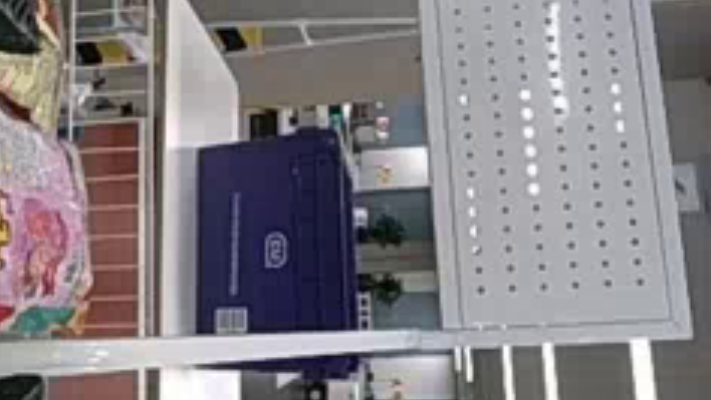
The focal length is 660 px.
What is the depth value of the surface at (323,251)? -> Roughly 136 centimeters.
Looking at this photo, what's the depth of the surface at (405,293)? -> Roughly 942 centimeters.
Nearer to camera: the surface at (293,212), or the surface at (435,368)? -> The surface at (293,212).
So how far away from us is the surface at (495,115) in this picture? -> Roughly 56 centimeters.
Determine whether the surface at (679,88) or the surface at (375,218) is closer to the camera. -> The surface at (679,88).
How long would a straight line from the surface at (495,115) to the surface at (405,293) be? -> Roughly 899 centimeters.
